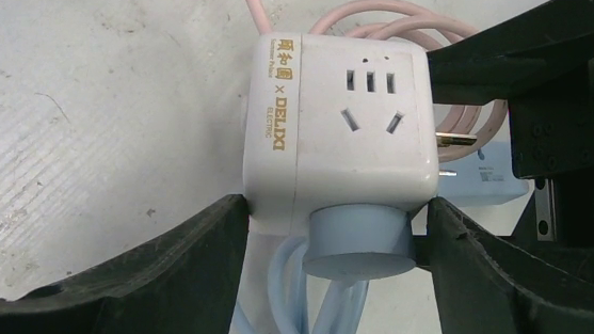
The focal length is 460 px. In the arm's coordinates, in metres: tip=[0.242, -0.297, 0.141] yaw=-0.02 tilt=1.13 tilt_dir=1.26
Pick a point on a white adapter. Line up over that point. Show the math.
White adapter: at (339, 141)
Spot straight below the gripper: (335, 204)
Error right in the image ≈ -0.008 m
Error up in the image ≈ 0.018 m
Image right, in the arm's axes = (cos(yaw), sin(yaw)) = (cos(-0.02), sin(-0.02)) = (1.000, -0.020)
Image up, in the arm's axes = (-sin(yaw), cos(yaw)) = (0.020, 1.000)
Move = error right × image right + error up × image up = -0.008 × (1.000, -0.020) + 0.018 × (0.020, 1.000) = (-0.008, 0.018) m
Target = tip + move = (0.242, -0.297) + (-0.008, 0.018) = (0.234, -0.279) m
Distance to move = √((-0.008)² + 0.018²) = 0.01970 m
Lined up before moving (within 0.02 m)? 0.01970 < 0.02, so yes
